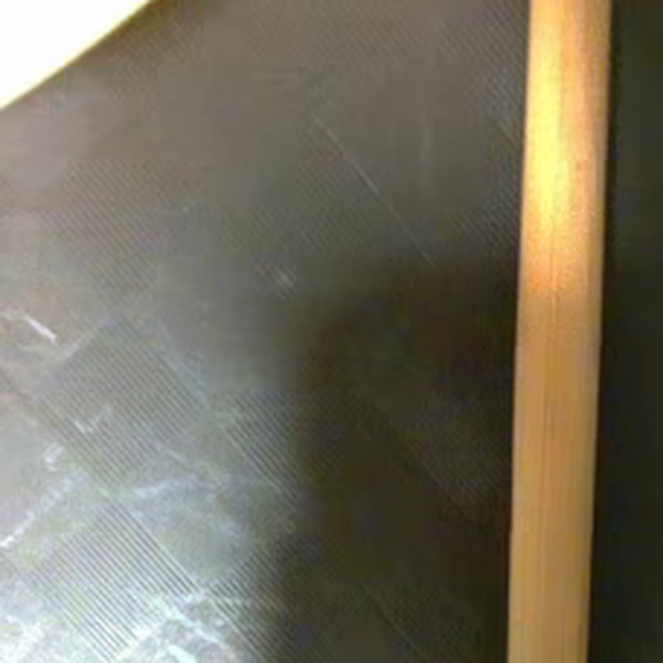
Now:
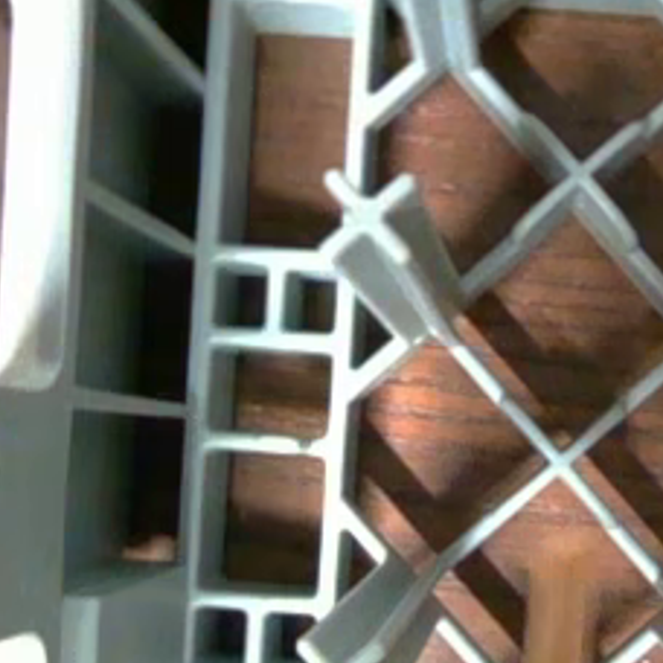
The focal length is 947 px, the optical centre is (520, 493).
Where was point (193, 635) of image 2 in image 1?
out of view
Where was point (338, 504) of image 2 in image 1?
out of view
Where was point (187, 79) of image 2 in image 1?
out of view
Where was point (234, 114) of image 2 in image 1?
out of view
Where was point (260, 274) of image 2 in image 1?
out of view
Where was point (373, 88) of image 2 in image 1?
out of view
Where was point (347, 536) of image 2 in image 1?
out of view
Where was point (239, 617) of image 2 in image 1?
out of view
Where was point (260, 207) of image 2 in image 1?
out of view
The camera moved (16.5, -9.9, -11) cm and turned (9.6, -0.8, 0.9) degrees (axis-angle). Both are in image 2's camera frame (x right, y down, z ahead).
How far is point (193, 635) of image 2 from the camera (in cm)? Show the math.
Match in image 1: out of view, so can't triangulate
Depth ≈ 18.4 cm
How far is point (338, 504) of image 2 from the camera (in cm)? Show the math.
Match in image 1: out of view, so can't triangulate
Depth ≈ 18.2 cm
